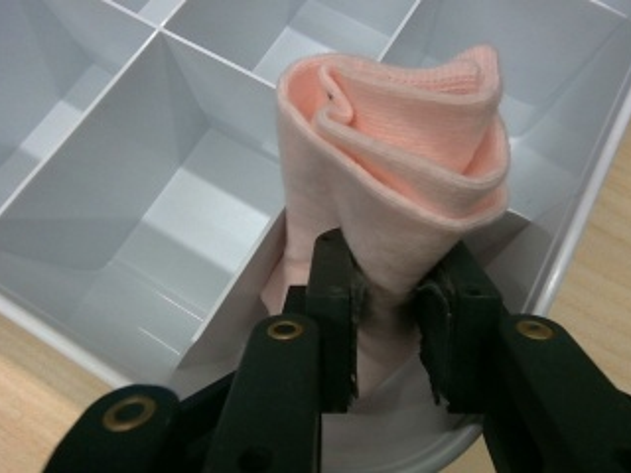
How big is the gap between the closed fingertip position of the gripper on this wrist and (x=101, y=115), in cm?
9.9

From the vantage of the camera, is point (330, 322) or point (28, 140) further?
point (28, 140)

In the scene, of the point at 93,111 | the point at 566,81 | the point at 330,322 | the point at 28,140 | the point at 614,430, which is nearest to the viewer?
the point at 614,430

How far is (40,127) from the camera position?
0.19 meters

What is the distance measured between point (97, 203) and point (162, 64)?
54 mm

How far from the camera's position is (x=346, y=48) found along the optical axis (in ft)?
0.65

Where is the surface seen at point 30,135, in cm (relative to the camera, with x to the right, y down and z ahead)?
(-12.0, -4.3, 19.0)

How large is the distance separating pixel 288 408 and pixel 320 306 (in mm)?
22

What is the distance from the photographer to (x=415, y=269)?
0.278ft

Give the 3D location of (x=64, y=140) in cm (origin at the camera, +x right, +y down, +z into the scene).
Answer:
(-7.5, -2.9, 13.4)

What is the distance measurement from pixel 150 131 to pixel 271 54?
2.84 inches

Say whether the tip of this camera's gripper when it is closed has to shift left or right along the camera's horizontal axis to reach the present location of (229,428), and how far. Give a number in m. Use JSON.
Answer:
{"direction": "left", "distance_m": 0.028}

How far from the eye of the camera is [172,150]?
174mm

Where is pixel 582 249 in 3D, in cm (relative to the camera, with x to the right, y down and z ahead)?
(10.8, 0.5, 16.5)

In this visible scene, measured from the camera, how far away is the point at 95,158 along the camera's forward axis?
5.76 inches

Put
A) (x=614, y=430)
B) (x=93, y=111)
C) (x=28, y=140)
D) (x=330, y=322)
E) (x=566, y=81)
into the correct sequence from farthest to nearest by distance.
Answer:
(x=28, y=140), (x=566, y=81), (x=93, y=111), (x=330, y=322), (x=614, y=430)

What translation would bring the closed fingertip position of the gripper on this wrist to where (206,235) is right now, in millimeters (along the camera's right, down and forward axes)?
(-60, -7, 62)

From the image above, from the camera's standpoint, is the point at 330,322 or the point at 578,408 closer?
the point at 578,408

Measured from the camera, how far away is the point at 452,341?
0.240ft

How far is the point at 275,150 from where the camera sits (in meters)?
0.17

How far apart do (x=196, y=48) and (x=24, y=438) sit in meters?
0.14

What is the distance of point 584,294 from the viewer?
0.524ft

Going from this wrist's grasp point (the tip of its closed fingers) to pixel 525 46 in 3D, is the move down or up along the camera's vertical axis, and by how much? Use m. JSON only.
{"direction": "up", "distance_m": 0.079}

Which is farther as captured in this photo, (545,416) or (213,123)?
(213,123)

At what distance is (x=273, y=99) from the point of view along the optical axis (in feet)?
0.44

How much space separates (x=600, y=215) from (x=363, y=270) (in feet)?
0.45
